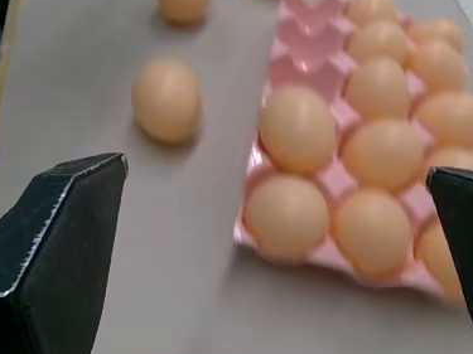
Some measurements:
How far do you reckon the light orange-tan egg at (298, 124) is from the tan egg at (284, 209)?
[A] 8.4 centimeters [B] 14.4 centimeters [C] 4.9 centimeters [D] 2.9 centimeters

C

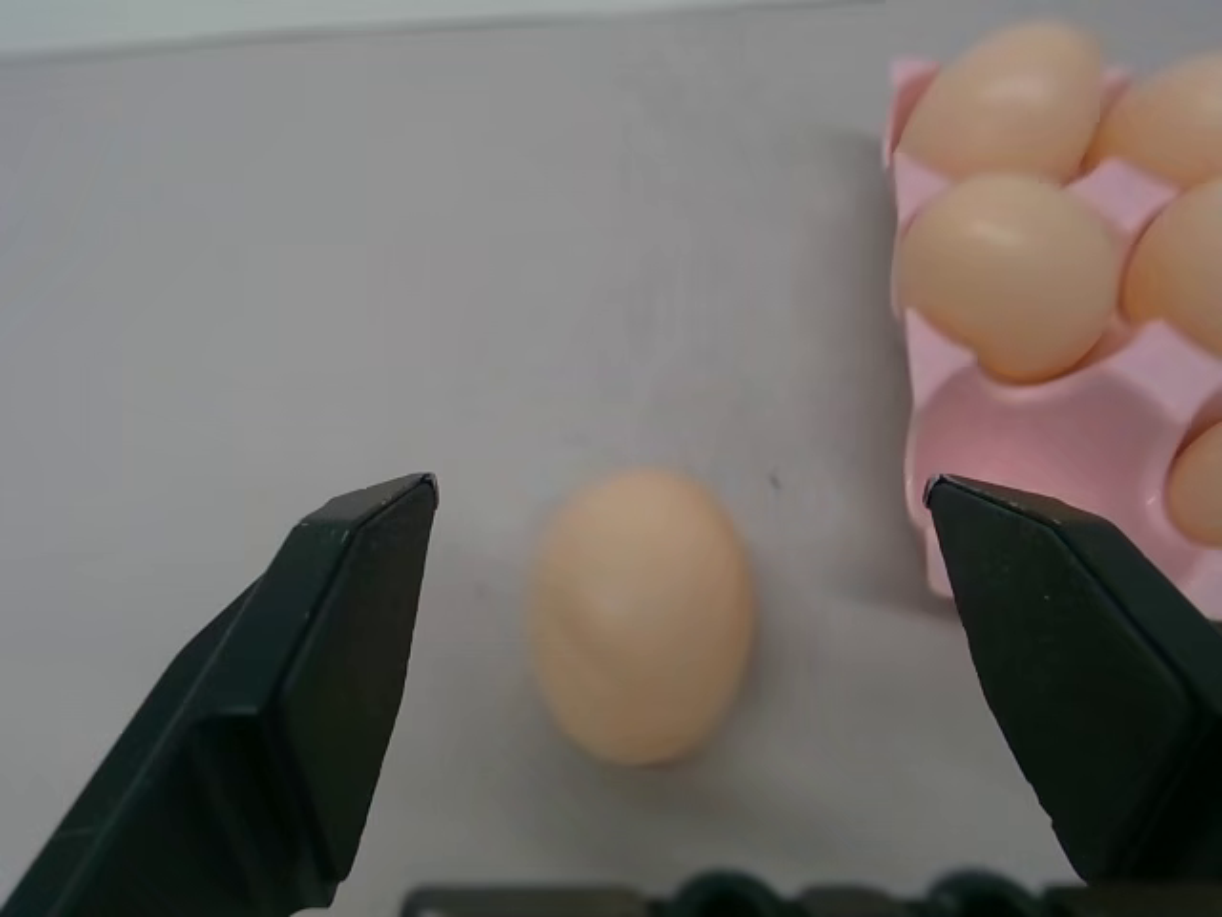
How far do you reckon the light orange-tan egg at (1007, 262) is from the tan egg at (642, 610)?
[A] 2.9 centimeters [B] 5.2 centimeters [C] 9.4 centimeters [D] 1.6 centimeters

C

